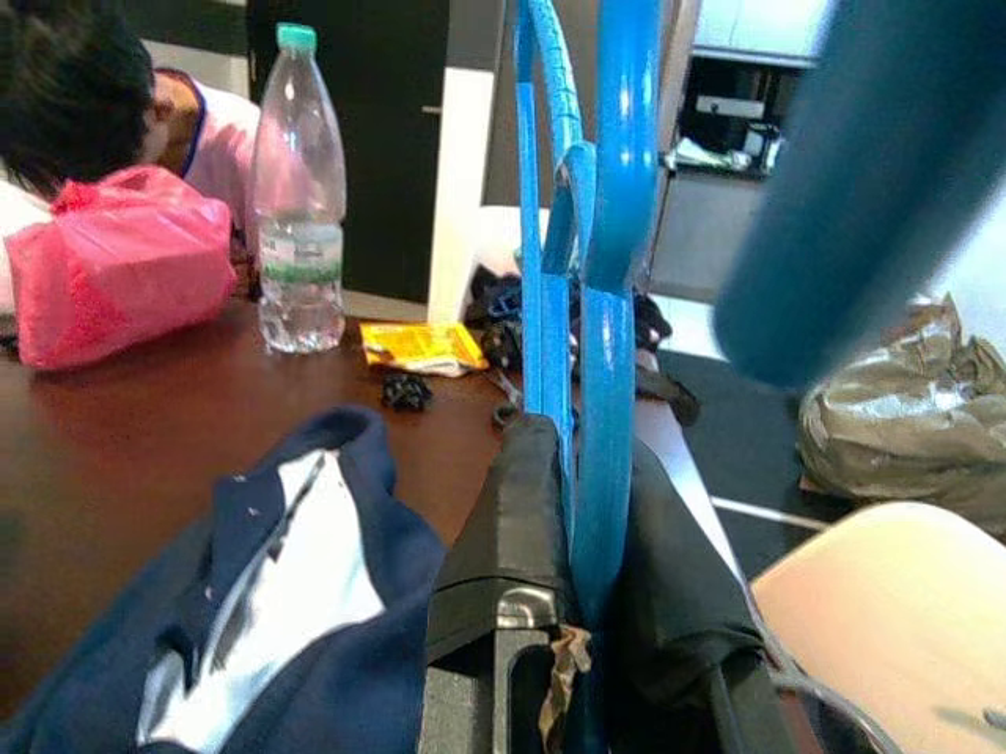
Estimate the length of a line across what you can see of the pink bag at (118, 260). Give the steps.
Physical size ≈ 14.3 cm
Edge pixels: (100, 181), (138, 342)
Size in the image = √((138 - 100)² + (342 - 181)²) = 165 px
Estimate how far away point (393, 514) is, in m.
0.312
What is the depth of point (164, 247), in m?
0.529
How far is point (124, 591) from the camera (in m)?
0.278
